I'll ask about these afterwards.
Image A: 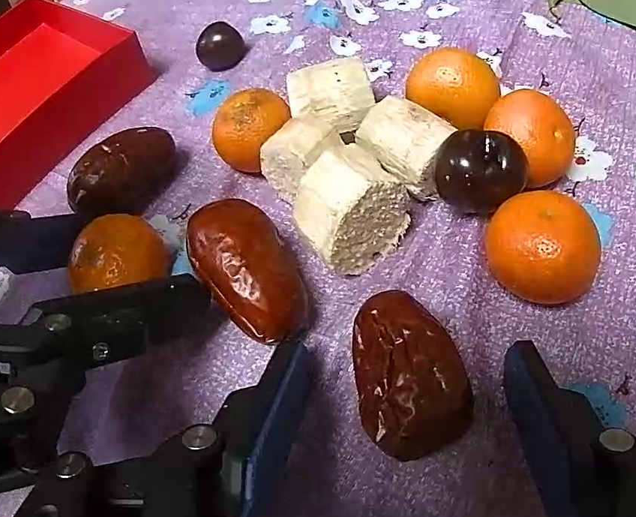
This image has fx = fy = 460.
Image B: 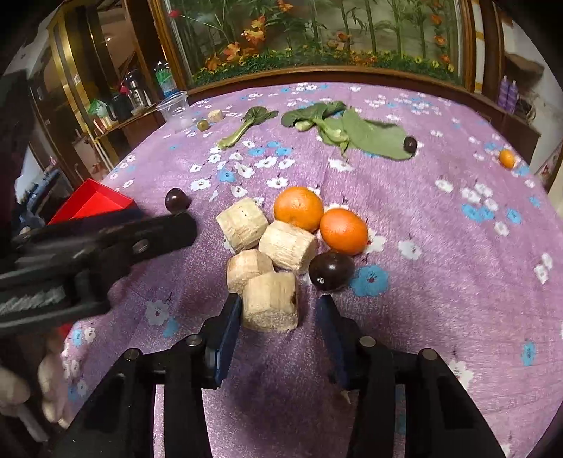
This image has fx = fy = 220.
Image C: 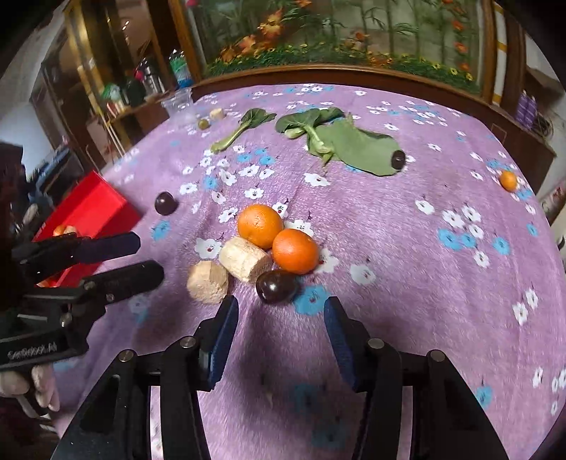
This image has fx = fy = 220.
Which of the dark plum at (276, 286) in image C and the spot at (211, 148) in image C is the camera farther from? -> spot at (211, 148) in image C
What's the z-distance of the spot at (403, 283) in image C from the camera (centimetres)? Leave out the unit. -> 14.3
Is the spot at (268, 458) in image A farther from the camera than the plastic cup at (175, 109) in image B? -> no
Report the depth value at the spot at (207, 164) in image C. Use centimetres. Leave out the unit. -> 28.4
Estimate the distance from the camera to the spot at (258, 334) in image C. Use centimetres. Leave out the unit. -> 13.8
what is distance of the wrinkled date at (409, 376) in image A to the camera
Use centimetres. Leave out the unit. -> 10.2
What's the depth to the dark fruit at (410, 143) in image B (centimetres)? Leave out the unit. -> 20.7
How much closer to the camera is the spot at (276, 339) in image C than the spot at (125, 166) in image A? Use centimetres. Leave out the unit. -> 3.5
